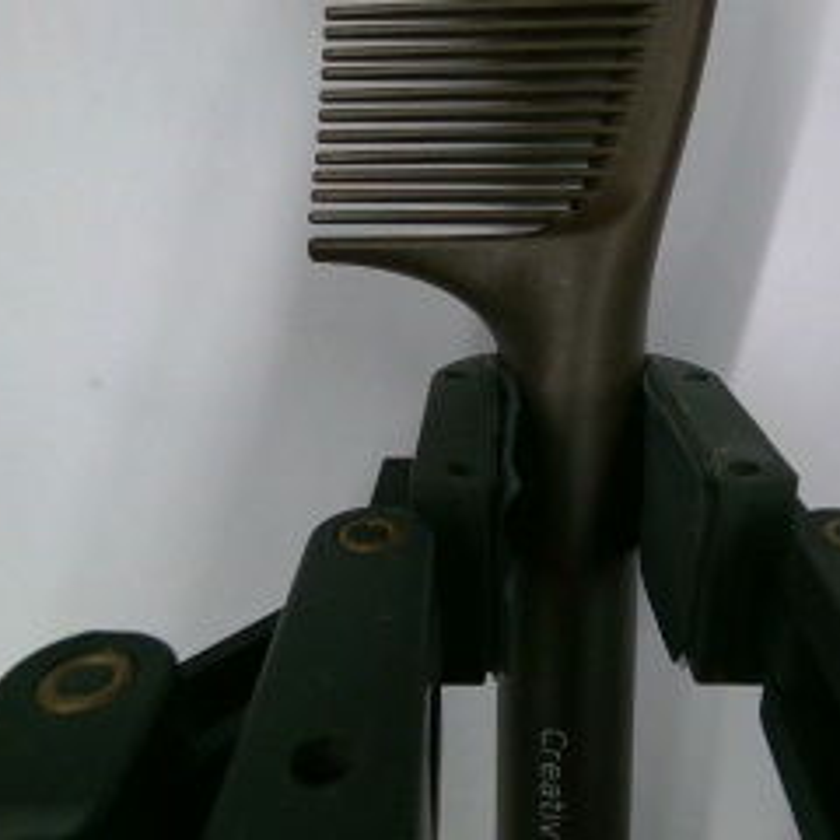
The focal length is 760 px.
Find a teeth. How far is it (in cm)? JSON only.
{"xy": [477, 120], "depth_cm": 10.0}
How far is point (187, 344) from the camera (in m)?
0.145
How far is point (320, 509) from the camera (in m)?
0.141
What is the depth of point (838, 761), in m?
0.069
